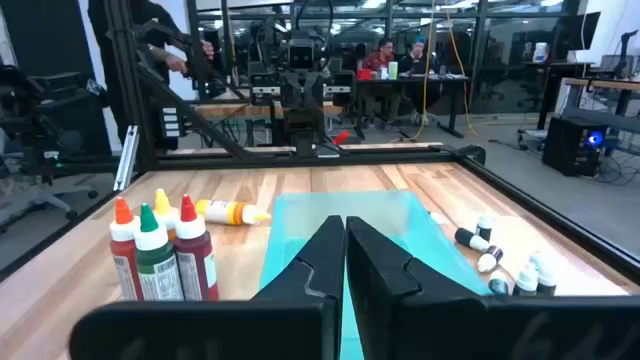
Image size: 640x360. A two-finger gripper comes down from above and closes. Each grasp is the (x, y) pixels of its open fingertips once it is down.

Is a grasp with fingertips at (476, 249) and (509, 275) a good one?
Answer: No

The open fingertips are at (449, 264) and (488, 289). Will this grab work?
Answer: No

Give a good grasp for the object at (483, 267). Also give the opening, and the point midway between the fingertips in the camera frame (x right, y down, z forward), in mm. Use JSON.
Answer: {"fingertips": [[473, 257], [506, 270]], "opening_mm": 38, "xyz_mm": [206, 104, 390]}

